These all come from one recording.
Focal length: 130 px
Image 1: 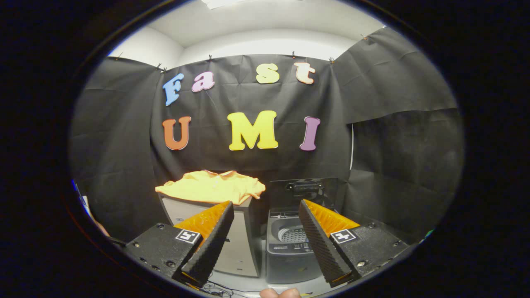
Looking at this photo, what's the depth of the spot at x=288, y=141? The camera is 96.2 cm from the spot at x=288, y=141.
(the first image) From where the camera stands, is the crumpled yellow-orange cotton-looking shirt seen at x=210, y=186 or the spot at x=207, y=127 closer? The crumpled yellow-orange cotton-looking shirt seen at x=210, y=186, I think.
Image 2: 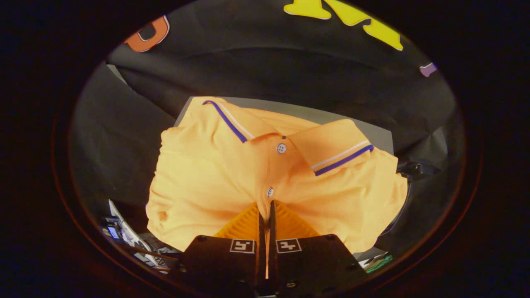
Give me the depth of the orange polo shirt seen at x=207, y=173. Depth: 14.7 cm.
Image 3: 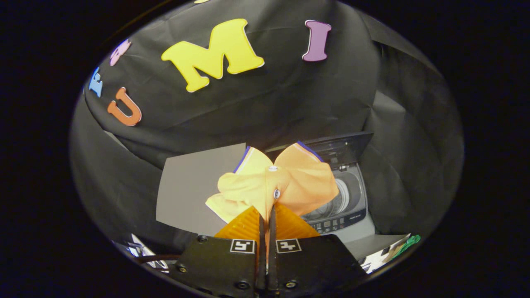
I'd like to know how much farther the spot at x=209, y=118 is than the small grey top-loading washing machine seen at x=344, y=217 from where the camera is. 27.9 cm farther.
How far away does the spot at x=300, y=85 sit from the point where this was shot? Its depth is about 60.1 cm.
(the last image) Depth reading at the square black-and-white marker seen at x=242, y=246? Roughly 5.8 cm from the viewpoint.
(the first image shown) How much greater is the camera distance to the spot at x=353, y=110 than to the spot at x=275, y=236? Close to 24.9 cm.
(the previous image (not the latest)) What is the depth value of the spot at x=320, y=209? I'd say 12.6 cm.
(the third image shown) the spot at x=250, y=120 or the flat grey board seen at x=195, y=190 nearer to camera The flat grey board seen at x=195, y=190 is in front.
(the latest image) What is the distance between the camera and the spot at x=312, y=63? Looks like 47.9 cm.
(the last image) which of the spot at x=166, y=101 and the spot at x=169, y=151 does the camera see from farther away That would be the spot at x=169, y=151.
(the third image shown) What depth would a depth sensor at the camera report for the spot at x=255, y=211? It's 11.9 cm away.
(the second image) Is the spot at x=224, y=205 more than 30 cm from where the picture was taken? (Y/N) N
